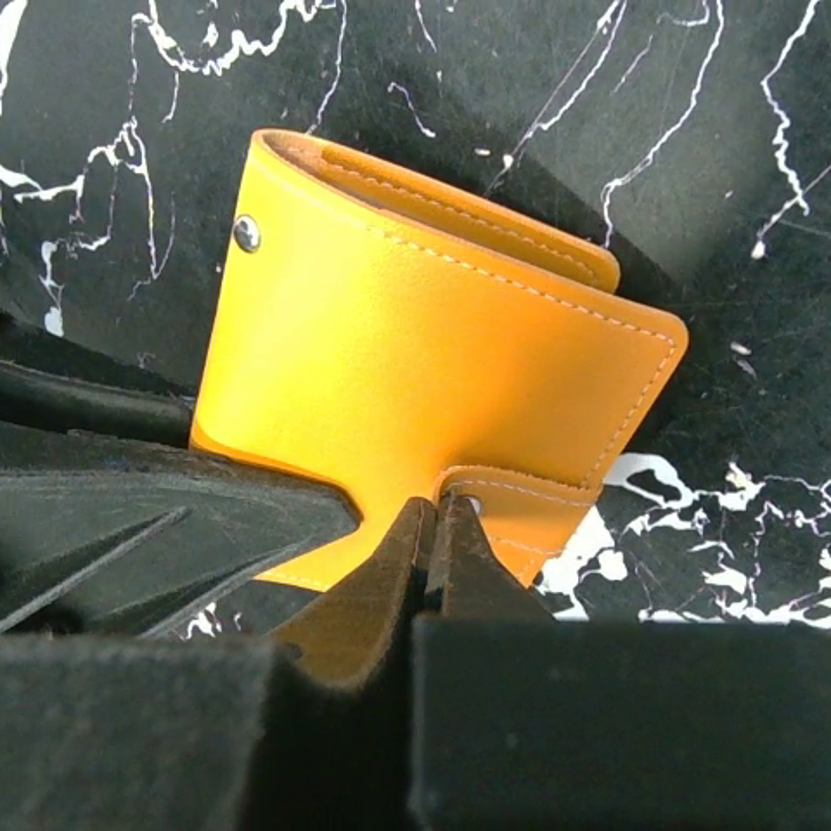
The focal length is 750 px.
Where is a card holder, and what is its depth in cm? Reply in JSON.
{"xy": [433, 348], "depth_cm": 13.6}
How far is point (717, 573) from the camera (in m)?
0.155
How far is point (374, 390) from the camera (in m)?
0.143
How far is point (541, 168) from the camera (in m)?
0.136
